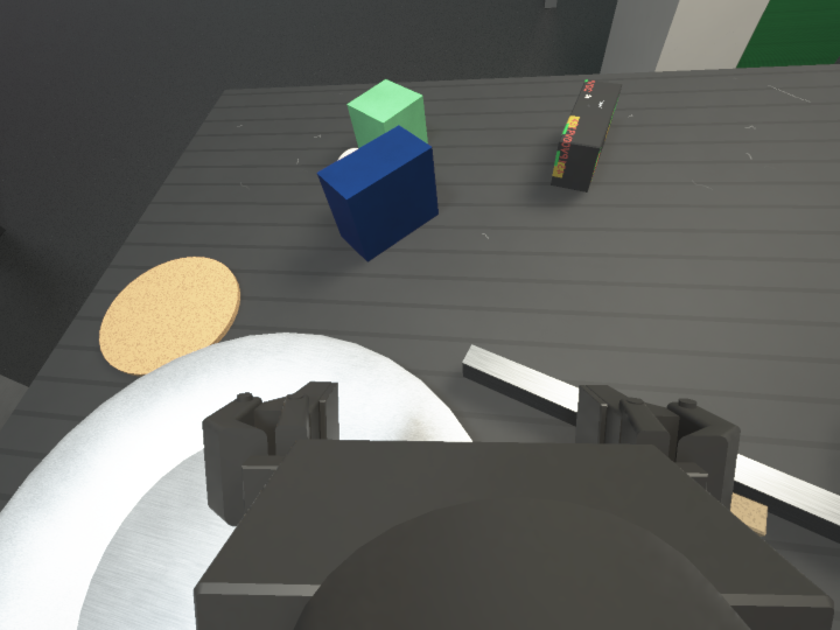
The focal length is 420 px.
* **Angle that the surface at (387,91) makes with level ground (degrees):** 0
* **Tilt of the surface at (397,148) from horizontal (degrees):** 0
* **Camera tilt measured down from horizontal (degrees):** 57
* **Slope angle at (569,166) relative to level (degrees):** 90
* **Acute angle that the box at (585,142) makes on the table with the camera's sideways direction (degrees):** 66
